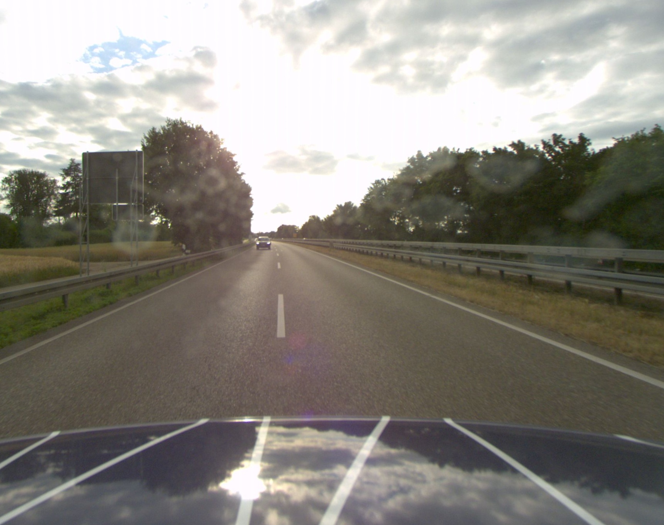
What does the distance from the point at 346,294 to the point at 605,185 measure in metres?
20.1

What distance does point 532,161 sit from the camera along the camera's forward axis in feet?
93.4

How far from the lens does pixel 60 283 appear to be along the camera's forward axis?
1743 cm

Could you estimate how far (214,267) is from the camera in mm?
18470

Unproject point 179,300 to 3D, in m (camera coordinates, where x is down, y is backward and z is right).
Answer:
(1.04, -9.01, -4.20)

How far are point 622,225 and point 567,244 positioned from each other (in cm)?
394

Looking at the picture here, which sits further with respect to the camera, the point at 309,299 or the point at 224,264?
the point at 224,264

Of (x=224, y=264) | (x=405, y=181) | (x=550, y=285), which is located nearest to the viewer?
(x=550, y=285)

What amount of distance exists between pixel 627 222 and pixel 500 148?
1193cm

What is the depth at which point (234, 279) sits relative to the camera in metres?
13.4

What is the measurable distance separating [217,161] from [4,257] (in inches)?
708

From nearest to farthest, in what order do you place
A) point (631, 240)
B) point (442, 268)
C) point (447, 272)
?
1. point (447, 272)
2. point (442, 268)
3. point (631, 240)

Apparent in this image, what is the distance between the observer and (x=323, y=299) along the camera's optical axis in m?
9.26

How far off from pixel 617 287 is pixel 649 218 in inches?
718

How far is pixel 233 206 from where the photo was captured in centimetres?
4410

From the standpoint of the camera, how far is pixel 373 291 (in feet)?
34.5

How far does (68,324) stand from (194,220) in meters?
23.2

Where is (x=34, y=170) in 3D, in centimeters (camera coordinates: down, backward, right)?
(-1822, -5971, -5966)

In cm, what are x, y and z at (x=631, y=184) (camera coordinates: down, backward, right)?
(-436, -2251, 1586)

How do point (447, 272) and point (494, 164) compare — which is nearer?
point (447, 272)

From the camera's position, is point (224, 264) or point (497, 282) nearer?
point (497, 282)

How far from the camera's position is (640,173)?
21.6 m

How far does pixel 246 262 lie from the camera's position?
21933 millimetres
